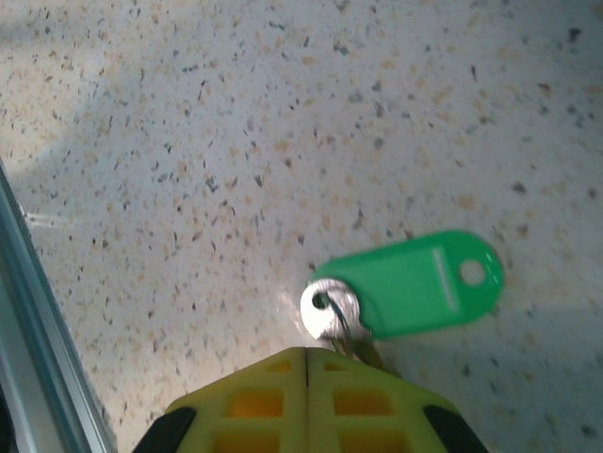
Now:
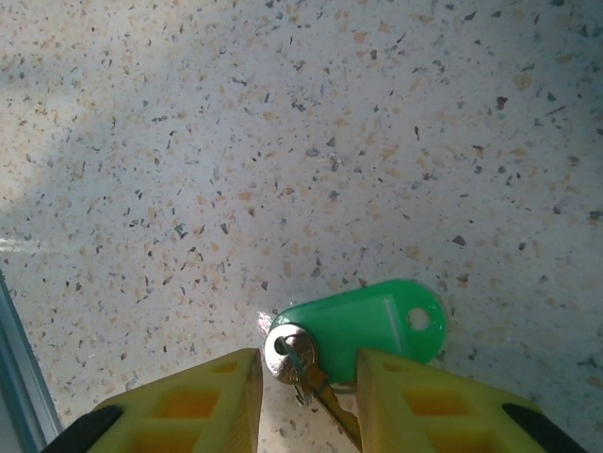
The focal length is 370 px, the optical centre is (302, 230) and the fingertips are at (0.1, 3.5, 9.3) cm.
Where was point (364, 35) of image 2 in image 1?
out of view
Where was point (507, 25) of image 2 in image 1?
out of view
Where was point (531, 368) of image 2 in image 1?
[599, 327]
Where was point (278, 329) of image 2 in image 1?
[317, 284]
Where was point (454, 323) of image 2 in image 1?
[511, 276]
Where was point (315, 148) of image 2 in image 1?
[358, 93]
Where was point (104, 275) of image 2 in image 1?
[131, 231]
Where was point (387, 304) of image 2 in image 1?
[437, 257]
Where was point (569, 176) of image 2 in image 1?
out of view
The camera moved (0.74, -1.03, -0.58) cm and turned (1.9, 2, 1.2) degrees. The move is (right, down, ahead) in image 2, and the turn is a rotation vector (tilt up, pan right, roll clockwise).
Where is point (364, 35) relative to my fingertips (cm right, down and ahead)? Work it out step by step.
Same point in image 1: out of view, so can't triangulate
Depth by eye ≈ 10.6 cm
Right of the camera = (x - centre x) · depth / focal length = (364 - 302) · 10.6 / 370 = 1.8 cm
Down from the camera = (y - centre y) · depth / focal length = (35 - 230) · 10.6 / 370 = -5.6 cm
From the fingertips = (right, down, depth) - fingertips = (1.8, -5.6, 10.6) - (0.1, 3.5, 9.3) = (1.7, -9.1, 1.3) cm
Between the fingers? no
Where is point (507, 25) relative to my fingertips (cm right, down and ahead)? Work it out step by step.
Same point in image 1: out of view, so can't triangulate
Depth by eye ≈ 9.1 cm
Right of the camera = (x - centre x) · depth / focal length = (507 - 302) · 9.1 / 370 = 5.0 cm
Down from the camera = (y - centre y) · depth / focal length = (25 - 230) · 9.1 / 370 = -5.0 cm
From the fingertips = (right, down, depth) - fingertips = (5.0, -5.0, 9.1) - (0.1, 3.5, 9.3) = (4.9, -8.5, -0.2) cm
Between the fingers? no
